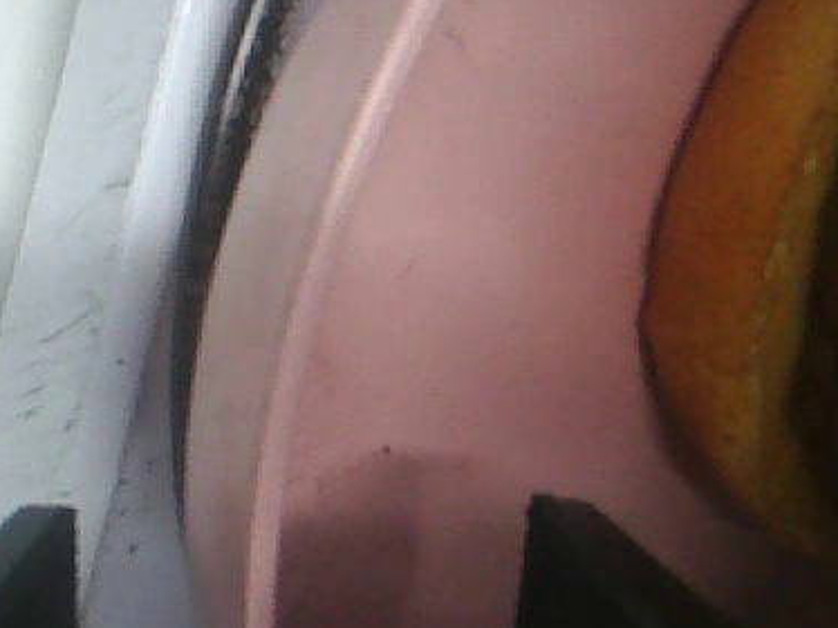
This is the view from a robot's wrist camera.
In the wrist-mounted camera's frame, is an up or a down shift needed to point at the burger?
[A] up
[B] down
A
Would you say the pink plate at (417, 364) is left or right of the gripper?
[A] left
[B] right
B
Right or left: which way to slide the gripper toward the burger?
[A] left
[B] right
B
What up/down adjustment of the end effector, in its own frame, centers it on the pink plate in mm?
8 millimeters up.
